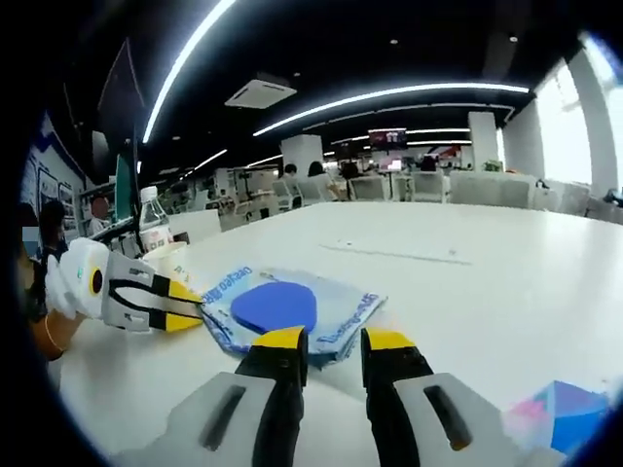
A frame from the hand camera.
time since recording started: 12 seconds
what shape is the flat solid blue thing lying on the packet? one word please round
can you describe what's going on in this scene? a gripper with yellow-tipped fingers is held over a white table, and another gripper reaches in from the left towards a blue and white packet with a blue piece on top. behind it is a big open office with chairs, a few people and long strip lights on a dark ceiling.
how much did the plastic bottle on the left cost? i can't tell the bottle's price from a photo.
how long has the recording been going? it's been going for 12 seconds.
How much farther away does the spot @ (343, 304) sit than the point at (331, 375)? approximately 67 mm
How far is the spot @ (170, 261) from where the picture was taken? approximately 200 mm
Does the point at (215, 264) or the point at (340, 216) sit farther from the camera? the point at (340, 216)
